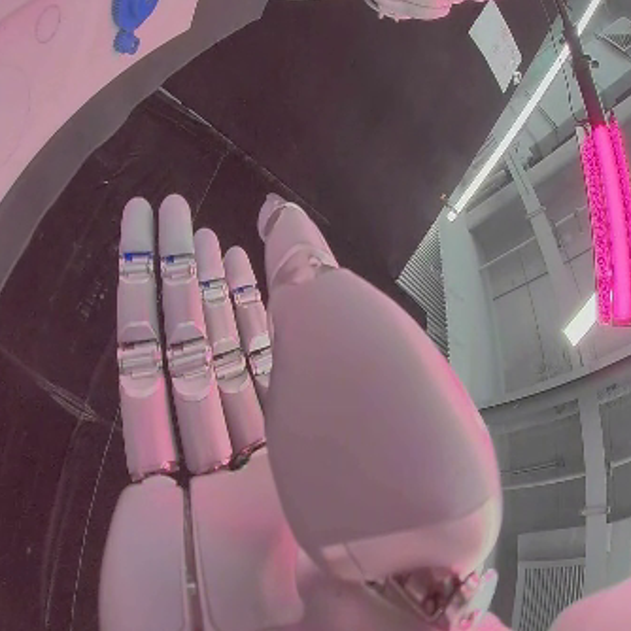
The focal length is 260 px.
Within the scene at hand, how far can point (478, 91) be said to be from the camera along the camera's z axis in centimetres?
78.7

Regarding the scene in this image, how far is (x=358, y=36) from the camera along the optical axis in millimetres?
685

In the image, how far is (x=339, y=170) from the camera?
0.93 m

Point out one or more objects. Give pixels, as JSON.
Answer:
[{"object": "board", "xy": [12, 51]}]

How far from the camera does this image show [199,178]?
0.75 m

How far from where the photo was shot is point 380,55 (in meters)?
0.72

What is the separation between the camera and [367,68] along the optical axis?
74.7 centimetres

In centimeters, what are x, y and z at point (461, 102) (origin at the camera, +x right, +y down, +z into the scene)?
(62.2, -71.6, 81.8)

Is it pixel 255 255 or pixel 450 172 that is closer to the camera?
pixel 255 255

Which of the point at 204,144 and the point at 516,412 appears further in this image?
the point at 516,412

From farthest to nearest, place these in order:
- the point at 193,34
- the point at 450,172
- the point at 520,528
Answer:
the point at 520,528 > the point at 450,172 > the point at 193,34

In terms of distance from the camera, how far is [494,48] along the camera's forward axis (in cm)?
68.2

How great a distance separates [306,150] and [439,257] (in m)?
1.39

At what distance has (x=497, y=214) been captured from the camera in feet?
7.81

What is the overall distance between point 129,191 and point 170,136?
0.22 metres

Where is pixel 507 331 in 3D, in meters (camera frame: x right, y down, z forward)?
(1.942, 0.161, 2.146)

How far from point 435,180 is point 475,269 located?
175.3cm

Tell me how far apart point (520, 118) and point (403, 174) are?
1.72m
